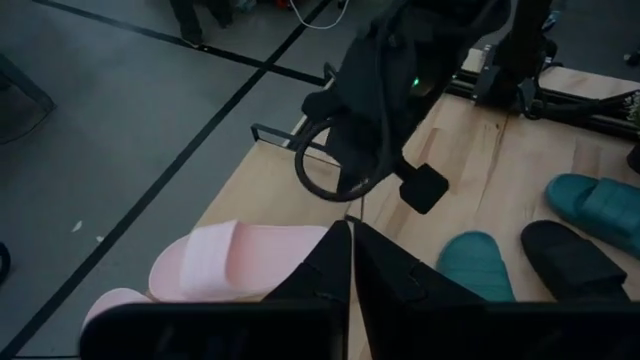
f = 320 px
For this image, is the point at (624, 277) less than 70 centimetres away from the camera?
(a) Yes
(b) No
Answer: (a) Yes
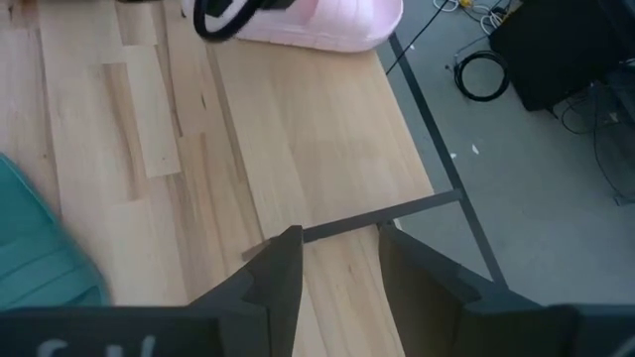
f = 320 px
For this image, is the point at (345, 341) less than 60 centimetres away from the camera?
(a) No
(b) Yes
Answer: (b) Yes
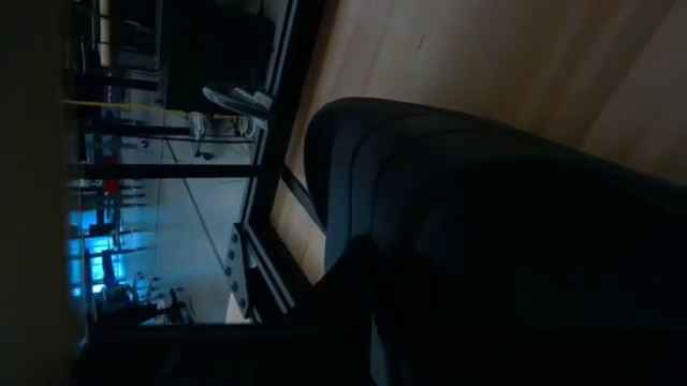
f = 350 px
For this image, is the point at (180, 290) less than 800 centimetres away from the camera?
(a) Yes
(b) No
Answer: (a) Yes
